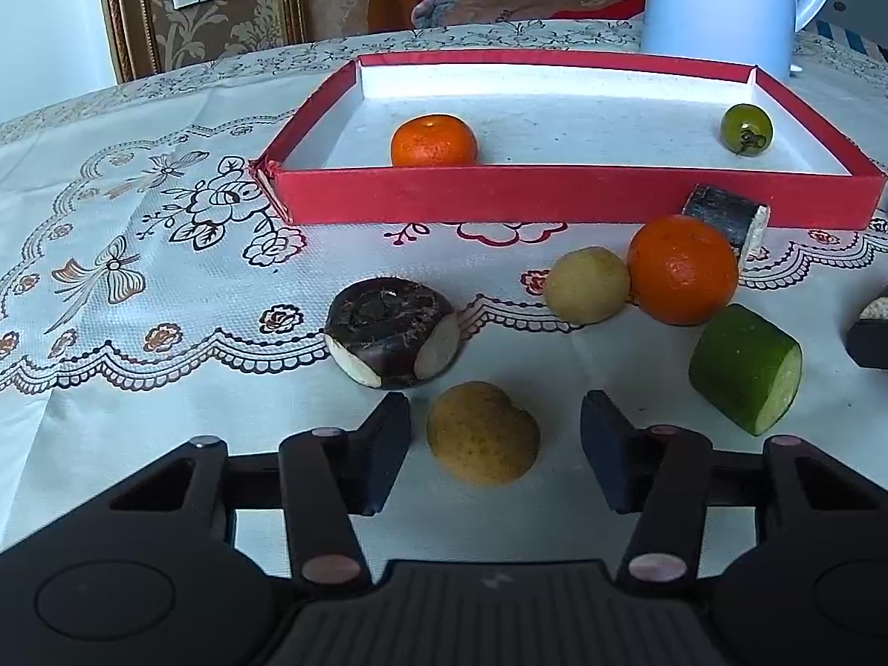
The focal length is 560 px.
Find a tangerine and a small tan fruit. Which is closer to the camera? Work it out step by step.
Tangerine: at (435, 140), depth ≈ 26.8 cm
Small tan fruit: at (483, 432), depth ≈ 14.1 cm
Compare the depths: 14.1 < 26.8
Closer to the camera: small tan fruit
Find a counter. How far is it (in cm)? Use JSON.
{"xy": [130, 418], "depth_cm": 16.2}
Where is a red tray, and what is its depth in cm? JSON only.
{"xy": [576, 202], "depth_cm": 25.1}
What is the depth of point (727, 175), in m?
0.24
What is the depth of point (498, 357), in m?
0.19
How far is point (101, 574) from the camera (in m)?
0.05
